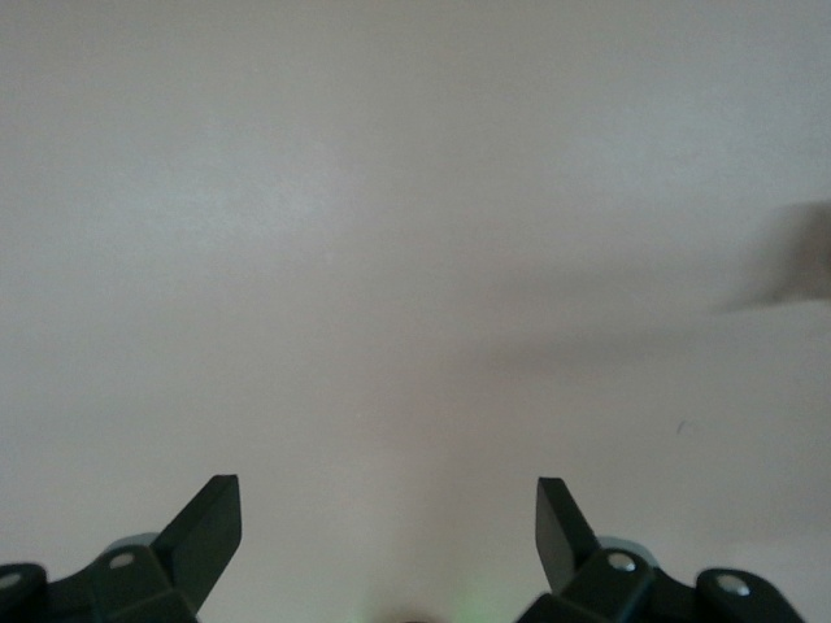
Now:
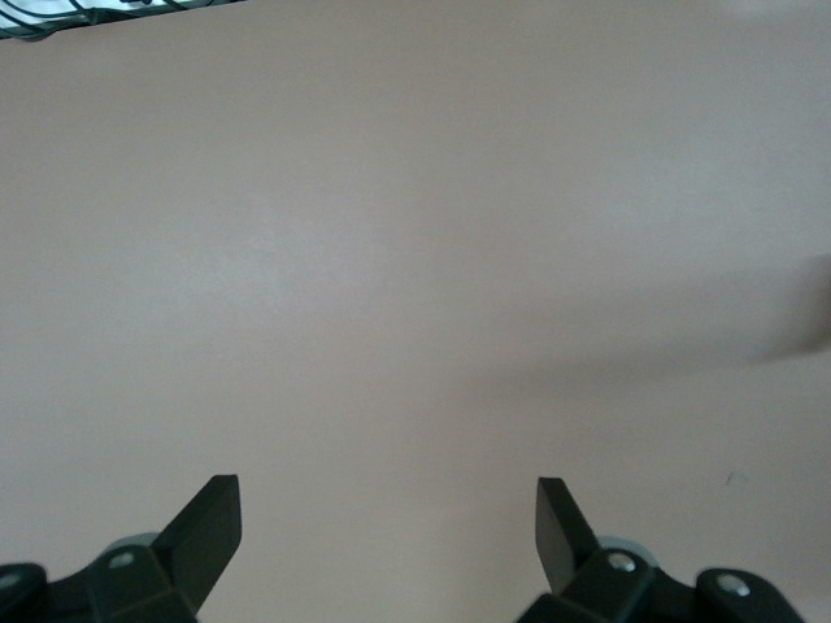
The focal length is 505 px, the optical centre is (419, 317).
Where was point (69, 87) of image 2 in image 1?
out of view
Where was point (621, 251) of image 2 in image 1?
[590, 188]
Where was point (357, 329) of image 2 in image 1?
[307, 258]
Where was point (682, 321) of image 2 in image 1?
[647, 265]
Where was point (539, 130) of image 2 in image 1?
[511, 49]
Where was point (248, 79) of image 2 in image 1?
out of view
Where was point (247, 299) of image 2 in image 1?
[189, 220]
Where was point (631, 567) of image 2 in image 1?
on the gripper
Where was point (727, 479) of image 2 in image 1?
[679, 428]
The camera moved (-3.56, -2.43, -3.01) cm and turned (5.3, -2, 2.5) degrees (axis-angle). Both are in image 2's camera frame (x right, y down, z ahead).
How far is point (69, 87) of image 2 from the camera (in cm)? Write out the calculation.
In image 1: out of view, so can't triangulate
Depth ≈ 62.5 cm
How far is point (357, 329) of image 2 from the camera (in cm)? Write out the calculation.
In image 1: (307, 258)
Lens distortion: small
Without the rotation = (307, 258) rotated by (-5.3, 2, -2.5) degrees = (325, 310)
Shift in x = 325 - 357 = -32 px
Pixels from centre = 325 - 419 = -94 px
Depth = (focal length × move right - pixels from centre × move ahead) / shift = (505 × (-3.56) - (-94) × (-3.01)) / (-32) = (-1797.8 - 282.94) / (-32) = -2080.74 / (-32) = 65.0 cm
